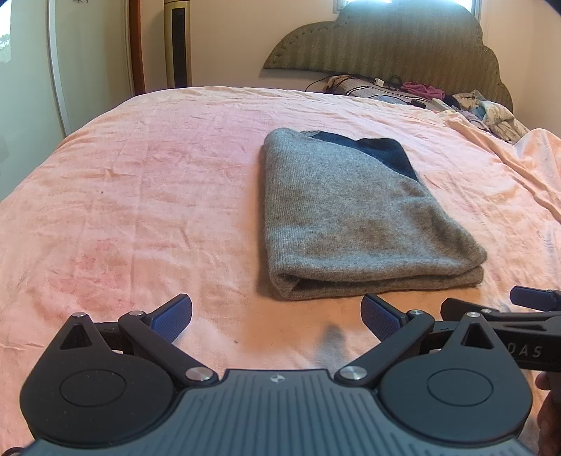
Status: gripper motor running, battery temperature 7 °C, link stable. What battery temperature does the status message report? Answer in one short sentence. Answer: The battery temperature is 7 °C.
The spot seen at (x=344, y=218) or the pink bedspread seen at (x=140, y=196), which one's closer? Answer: the spot seen at (x=344, y=218)
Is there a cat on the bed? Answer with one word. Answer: No
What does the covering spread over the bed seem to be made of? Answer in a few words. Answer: Soft woven fabric
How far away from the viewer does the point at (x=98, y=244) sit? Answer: 20.7 cm
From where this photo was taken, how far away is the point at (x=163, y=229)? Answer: 22.9 cm
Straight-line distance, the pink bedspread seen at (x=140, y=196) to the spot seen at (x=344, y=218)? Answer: 21.7 cm
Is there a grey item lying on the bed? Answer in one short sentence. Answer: Yes, a grey item is lying on the bed.
